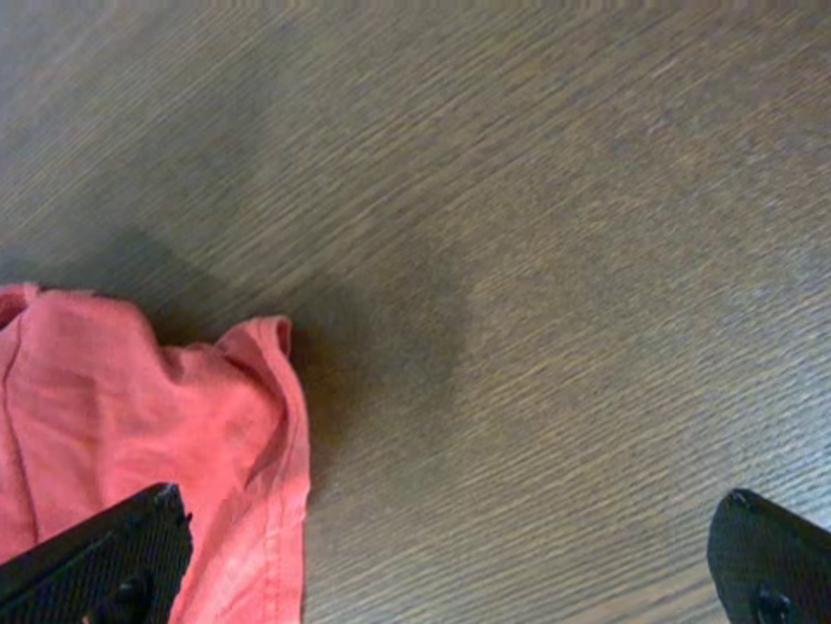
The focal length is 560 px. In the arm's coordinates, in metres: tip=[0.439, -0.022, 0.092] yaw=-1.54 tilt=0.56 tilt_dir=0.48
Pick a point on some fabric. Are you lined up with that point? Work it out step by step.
Fabric: pixel (70, 413)
Going straight down, the gripper lands at: (527, 433)
Error right in the image ≈ -0.170 m
Error up in the image ≈ 0.002 m
Image right, in the arm's axes = (cos(yaw), sin(yaw)) = (cos(-1.54), sin(-1.54)) = (0.031, -1.000)
Image up, in the arm's axes = (-sin(yaw), cos(yaw)) = (1.000, 0.031)
Move = error right * image right + error up * image up = -0.170 * (0.031, -1.000) + 0.002 * (1.000, 0.031) = (-0.003, 0.170) m
Goal = tip + move = (0.439, -0.022) + (-0.003, 0.170) = (0.436, 0.148) m
Distance to move = sqrt((-0.003)^2 + 0.170^2) = 0.170 m
Lined up (within 0.02 m)? 0.170 >= 0.02, so no
